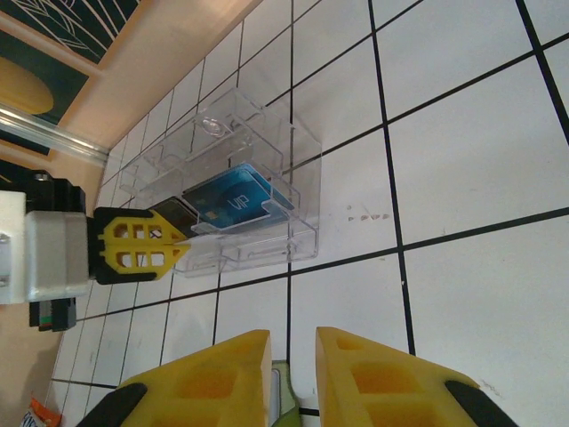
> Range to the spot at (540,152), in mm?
The camera is 186 mm from the spot at (540,152).
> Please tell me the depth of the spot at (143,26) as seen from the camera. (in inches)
Somewhere near 23 in.
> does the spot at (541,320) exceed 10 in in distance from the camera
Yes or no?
no
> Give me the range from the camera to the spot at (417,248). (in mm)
It's 219 mm away.
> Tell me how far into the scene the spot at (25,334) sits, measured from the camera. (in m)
It's 0.70 m away.
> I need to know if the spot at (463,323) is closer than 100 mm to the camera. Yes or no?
no
